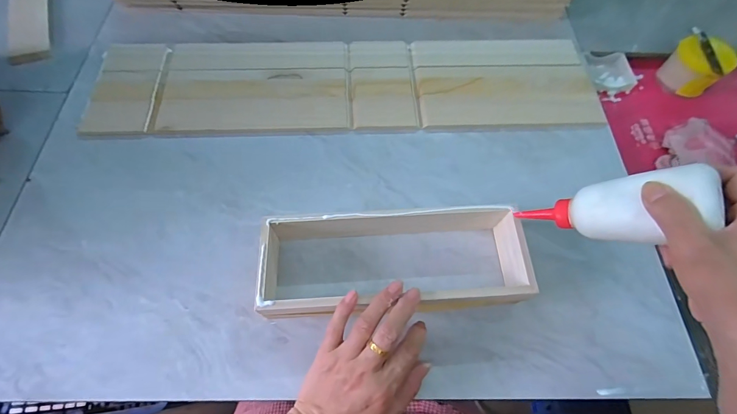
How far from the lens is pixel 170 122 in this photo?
0.489 metres

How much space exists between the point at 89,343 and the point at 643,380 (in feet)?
1.933

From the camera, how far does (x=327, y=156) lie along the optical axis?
1.566 ft

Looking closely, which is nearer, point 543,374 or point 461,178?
point 543,374

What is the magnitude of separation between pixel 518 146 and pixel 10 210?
659mm

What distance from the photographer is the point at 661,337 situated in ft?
1.277

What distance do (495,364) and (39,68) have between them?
75.3 centimetres

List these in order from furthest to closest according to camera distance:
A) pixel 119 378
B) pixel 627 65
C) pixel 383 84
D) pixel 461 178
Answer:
pixel 627 65, pixel 383 84, pixel 461 178, pixel 119 378

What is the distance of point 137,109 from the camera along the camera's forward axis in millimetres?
491

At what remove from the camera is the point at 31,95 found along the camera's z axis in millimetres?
500

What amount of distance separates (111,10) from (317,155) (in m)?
0.450

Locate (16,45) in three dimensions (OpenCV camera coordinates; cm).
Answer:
(-54.1, -24.8, 53.4)

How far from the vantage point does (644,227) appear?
0.285 metres

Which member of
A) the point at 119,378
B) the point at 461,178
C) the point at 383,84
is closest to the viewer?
the point at 119,378

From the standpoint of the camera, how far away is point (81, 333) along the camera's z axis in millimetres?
371

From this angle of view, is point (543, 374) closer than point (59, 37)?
Yes

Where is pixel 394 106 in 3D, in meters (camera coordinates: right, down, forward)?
(0.039, -0.147, 0.509)

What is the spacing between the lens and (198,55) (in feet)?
1.798

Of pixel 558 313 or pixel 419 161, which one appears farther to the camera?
pixel 419 161

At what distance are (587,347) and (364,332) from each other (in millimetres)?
254

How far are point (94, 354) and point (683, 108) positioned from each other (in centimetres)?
88.3

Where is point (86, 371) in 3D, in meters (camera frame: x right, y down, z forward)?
(-0.290, 0.169, 0.358)

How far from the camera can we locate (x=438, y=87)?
53.5 centimetres
